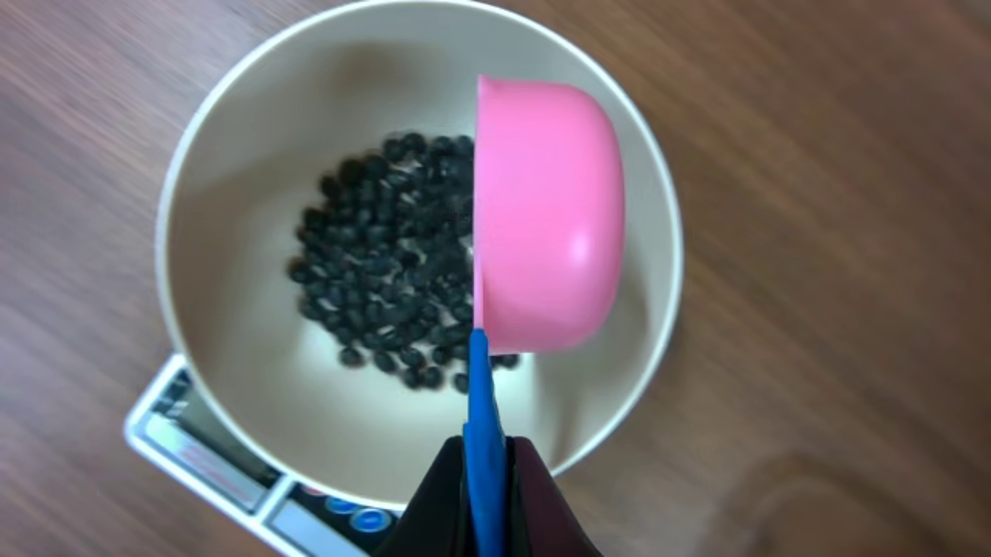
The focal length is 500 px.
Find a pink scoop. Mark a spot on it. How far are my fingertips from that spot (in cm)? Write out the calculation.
Where the fingertips would meet: at (489, 462), depth ≈ 9.5 cm
Pink scoop: at (548, 163), depth ≈ 11.3 cm
Forward = object depth - fingertip depth = 11.3 - 9.5 = 1.8 cm
Right of the fingertips ≈ 1.3 cm
Down from the fingertips ≈ -6.1 cm
Straight-line distance = sqrt(forward^2 + right^2 + down^2) = sqrt(1.8^2 + 1.3^2 + (-6.1)^2) = 6.5 cm
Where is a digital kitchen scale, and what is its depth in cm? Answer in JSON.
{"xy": [307, 523], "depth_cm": 23.2}
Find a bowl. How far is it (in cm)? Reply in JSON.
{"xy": [366, 75], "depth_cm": 19.3}
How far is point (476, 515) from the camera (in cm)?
6.9
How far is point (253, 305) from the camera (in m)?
0.191
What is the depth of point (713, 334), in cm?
27.6
